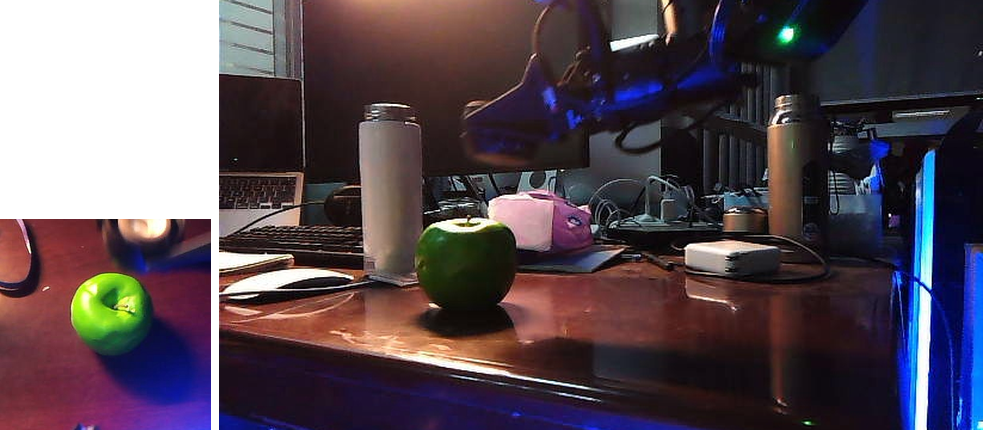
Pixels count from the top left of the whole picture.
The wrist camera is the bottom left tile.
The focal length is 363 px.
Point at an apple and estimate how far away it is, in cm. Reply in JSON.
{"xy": [112, 313], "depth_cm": 33.3}
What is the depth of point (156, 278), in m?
0.44
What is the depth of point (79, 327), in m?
0.34
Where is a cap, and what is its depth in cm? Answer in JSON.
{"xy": [143, 223], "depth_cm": 27.5}
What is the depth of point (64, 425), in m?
0.35
